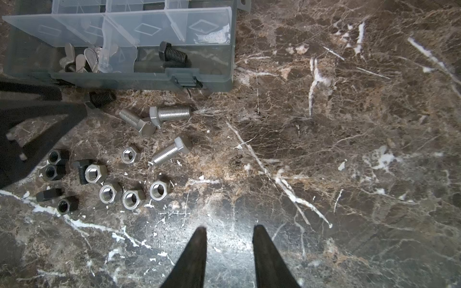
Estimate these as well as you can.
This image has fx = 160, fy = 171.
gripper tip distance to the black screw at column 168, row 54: 0.22 m
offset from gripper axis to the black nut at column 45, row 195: 0.25 m to the left, 0.07 m down
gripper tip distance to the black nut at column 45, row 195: 0.28 m
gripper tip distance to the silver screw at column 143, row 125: 0.17 m
